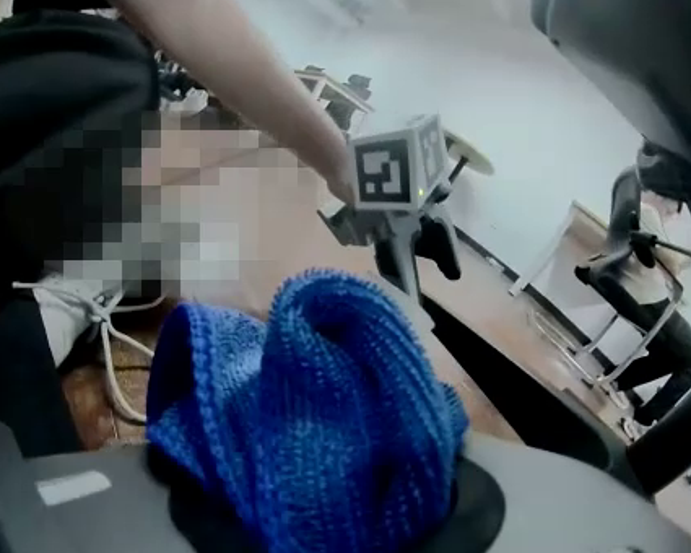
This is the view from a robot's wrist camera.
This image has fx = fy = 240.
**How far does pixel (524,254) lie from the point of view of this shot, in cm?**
Around 213.3 cm

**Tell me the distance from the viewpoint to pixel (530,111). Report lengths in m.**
Around 1.937 m

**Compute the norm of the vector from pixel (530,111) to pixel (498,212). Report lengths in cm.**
Around 117.9 cm

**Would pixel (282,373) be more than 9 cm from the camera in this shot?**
Nope

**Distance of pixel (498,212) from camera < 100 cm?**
Nope

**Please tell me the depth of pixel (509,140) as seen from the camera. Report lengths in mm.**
Around 2102 mm

